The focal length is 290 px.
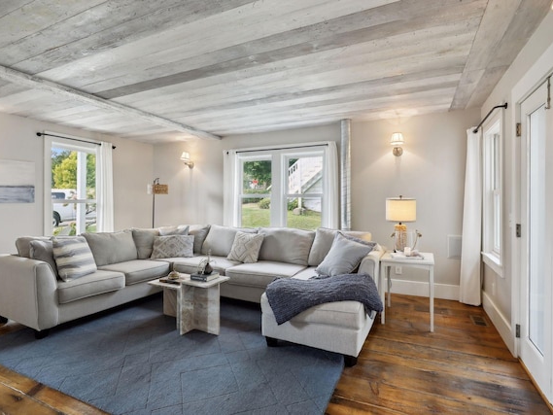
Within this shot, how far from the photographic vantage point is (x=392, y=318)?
3.08m

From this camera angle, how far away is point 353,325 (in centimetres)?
214

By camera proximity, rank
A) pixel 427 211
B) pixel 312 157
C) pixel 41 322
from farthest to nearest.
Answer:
pixel 312 157 > pixel 427 211 > pixel 41 322

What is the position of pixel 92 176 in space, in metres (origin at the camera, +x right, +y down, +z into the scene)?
(-3.03, -0.51, 4.94)

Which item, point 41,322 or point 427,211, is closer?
point 41,322

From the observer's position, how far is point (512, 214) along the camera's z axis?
7.63ft

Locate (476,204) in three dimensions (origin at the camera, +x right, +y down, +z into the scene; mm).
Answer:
(2331, -34, 3363)

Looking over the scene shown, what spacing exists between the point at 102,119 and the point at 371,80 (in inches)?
140

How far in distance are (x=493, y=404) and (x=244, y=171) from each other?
427 cm

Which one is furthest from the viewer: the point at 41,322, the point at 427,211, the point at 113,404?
the point at 427,211

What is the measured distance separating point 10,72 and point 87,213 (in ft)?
8.97

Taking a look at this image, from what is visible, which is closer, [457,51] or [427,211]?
[457,51]

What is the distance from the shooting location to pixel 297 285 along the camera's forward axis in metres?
2.53

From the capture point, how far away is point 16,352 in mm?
2430

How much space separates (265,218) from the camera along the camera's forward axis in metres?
4.94

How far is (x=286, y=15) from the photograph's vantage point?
5.82 feet

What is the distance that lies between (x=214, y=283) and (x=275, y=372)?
98 centimetres

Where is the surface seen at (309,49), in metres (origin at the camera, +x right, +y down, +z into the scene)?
(0.25, -1.17, 2.17)

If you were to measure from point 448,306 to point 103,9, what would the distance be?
4.17 metres

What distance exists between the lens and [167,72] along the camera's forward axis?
2.61 metres

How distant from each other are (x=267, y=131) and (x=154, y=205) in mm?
2681

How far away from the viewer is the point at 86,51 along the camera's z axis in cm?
225

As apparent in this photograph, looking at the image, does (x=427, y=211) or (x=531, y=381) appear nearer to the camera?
(x=531, y=381)
